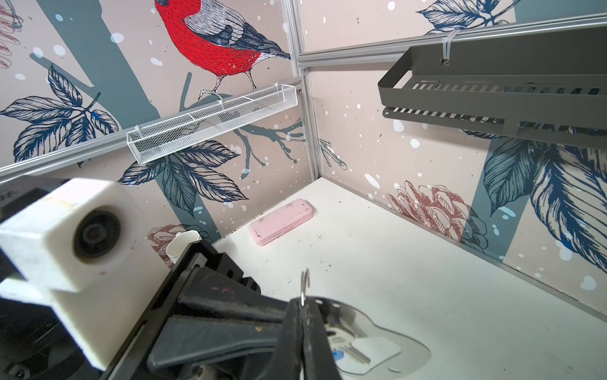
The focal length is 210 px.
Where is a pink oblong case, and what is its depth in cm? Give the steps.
Location: (285, 218)
Opposite edges: (252, 236), (309, 205)
Apparent span = sqrt((309 - 252)**2 + (236 - 205)**2) = 65 px
Actual span ~ 20.4 cm
Depth = focal length * actual span / apparent span = 210 * 20.4 / 65 = 65.9 cm
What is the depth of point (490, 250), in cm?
50.9
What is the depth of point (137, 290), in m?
0.12
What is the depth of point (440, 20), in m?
0.41
